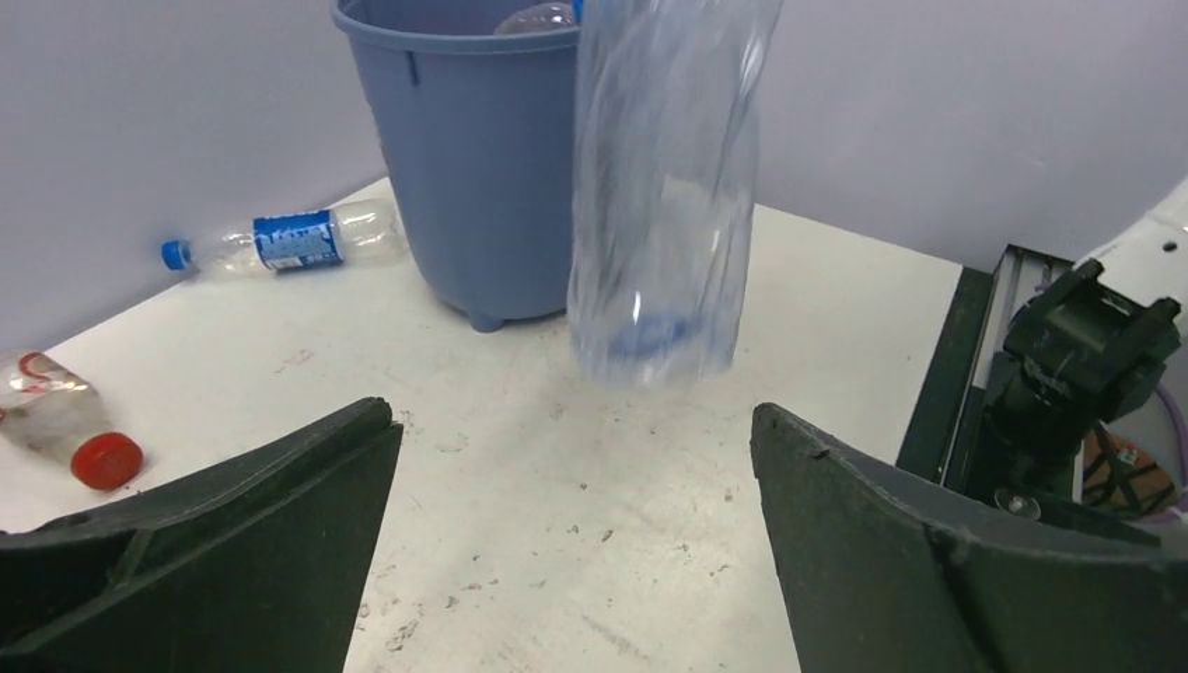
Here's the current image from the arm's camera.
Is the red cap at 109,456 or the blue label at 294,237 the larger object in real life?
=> The blue label.
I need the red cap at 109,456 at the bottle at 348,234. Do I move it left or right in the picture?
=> Right.
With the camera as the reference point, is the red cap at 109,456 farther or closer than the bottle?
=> Closer.
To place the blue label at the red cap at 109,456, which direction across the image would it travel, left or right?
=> Left.
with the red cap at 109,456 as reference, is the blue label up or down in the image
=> Up.
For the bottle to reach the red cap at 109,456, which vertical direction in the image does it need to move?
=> Down.
